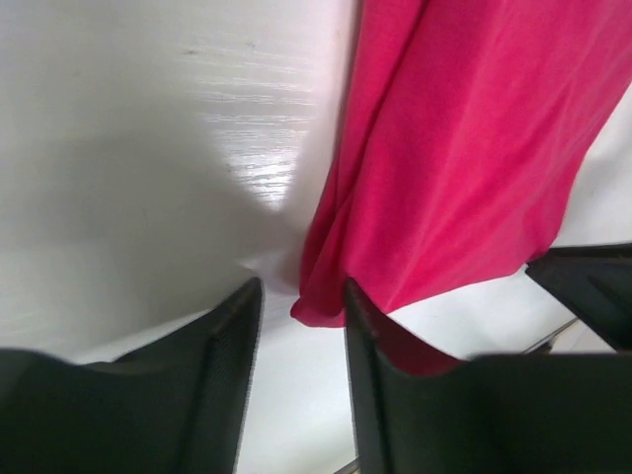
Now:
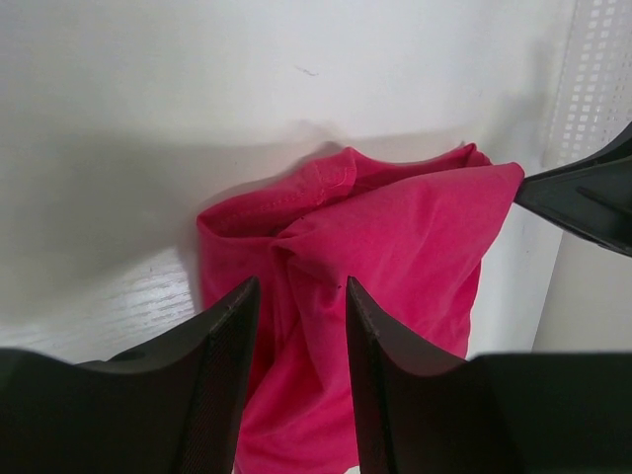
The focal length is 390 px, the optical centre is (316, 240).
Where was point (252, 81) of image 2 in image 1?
out of view
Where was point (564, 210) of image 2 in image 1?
out of view
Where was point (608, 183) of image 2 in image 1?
out of view
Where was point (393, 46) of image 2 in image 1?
out of view
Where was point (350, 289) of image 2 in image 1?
on the gripper
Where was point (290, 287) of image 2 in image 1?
moved
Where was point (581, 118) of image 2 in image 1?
out of view
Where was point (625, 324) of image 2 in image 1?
out of view
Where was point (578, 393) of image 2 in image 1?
on the gripper
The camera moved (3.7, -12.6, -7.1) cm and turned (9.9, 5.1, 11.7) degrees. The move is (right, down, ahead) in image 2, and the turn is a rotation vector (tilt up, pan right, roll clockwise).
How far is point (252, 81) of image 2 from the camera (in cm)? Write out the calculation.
Match in image 1: out of view, so can't triangulate
Depth by eye ≈ 16.0 cm
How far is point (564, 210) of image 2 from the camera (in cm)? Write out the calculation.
Match in image 1: out of view, so can't triangulate
Depth by eye ≈ 26.8 cm
